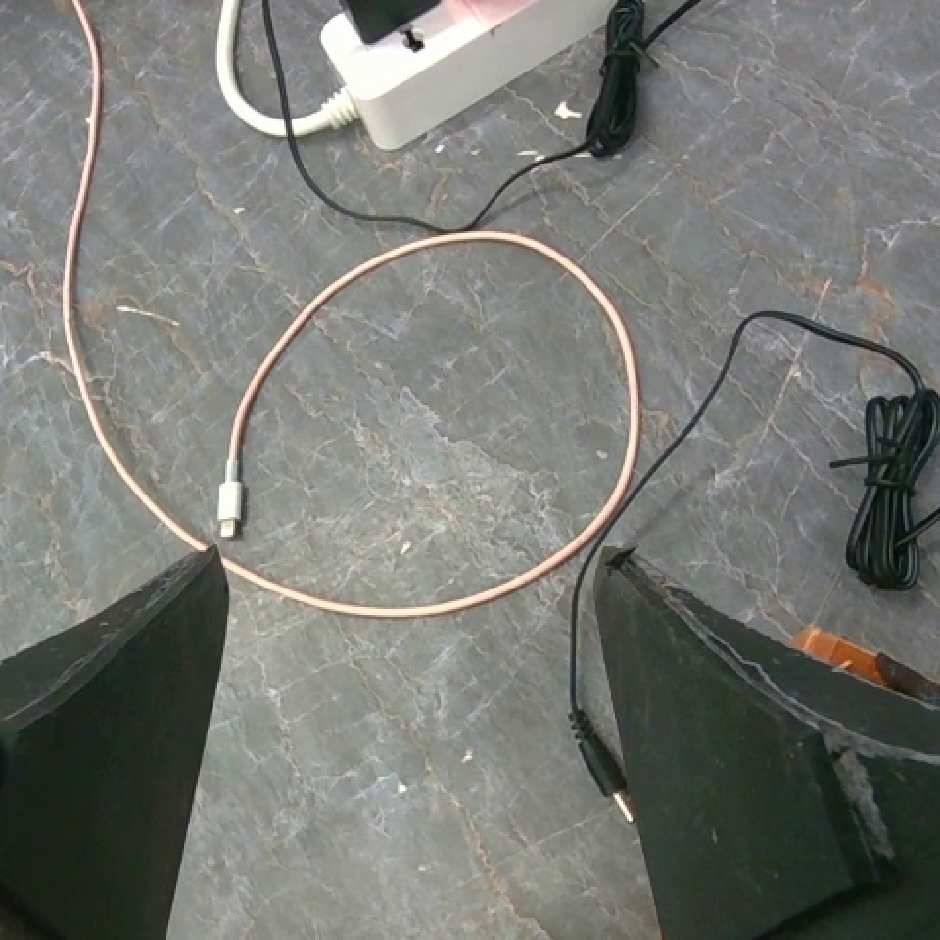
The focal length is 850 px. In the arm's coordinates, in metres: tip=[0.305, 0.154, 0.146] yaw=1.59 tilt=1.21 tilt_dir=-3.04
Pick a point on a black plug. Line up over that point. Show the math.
Black plug: at (598, 758)
Where the gripper would land: (513, 652)
Error right in the picture ≈ 0.025 m
Error up in the picture ≈ -0.033 m
Picture right, in the arm's axes = (cos(yaw), sin(yaw)) = (cos(1.59), sin(1.59)) = (-0.019, 1.000)
Picture up, in the arm's axes = (-sin(yaw), cos(yaw)) = (-1.000, -0.019)
Move = error right · picture right + error up · picture up = 0.025 · (-0.019, 1.000) + (-0.033) · (-1.000, -0.019) = (0.033, 0.026) m
New position = tip + move = (0.305, 0.154) + (0.033, 0.026) = (0.338, 0.180) m
Length of the move = √(0.033² + 0.026²) = 0.042 m
Already lined up (within 0.02 m)? 0.042 ≥ 0.02, so no
